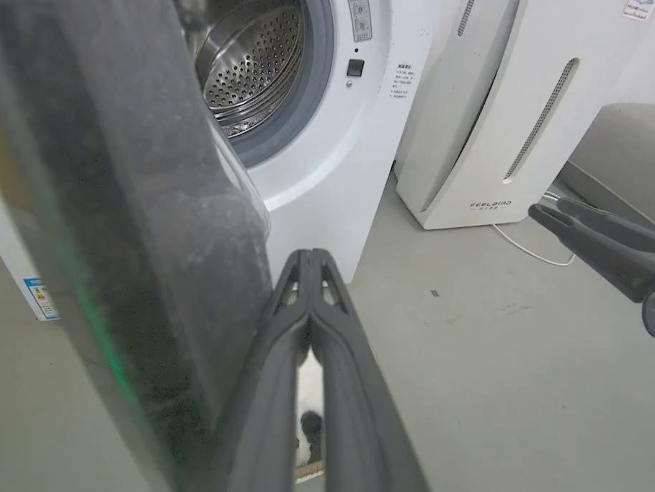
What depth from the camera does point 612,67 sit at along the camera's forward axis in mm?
779

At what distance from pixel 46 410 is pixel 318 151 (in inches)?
23.31

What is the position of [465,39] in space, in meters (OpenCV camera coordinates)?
(0.307, -0.464, 0.779)

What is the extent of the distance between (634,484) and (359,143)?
763 millimetres

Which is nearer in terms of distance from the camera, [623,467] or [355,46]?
[355,46]

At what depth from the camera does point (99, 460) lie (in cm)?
50.0

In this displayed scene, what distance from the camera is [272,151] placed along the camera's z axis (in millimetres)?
532

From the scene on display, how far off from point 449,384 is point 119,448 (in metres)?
0.577

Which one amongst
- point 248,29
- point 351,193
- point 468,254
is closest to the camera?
point 351,193

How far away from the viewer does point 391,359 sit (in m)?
0.714

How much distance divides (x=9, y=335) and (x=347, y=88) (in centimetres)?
72.8

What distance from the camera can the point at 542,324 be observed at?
84.9cm

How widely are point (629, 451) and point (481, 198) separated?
2.085 ft

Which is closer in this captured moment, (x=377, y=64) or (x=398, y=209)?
(x=377, y=64)

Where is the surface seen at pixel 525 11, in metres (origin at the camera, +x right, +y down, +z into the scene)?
(0.365, -0.433, 0.633)

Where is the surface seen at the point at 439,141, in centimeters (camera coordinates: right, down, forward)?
(29.1, -27.4, 92.1)

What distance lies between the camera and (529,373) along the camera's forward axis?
743mm

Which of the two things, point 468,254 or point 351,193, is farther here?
point 468,254

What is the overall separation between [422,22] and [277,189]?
31.2 centimetres

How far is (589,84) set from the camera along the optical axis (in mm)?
800

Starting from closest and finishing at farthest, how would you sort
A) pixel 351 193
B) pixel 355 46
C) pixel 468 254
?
pixel 355 46, pixel 351 193, pixel 468 254

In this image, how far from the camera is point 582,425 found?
0.676 meters

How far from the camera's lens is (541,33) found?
2.204 ft
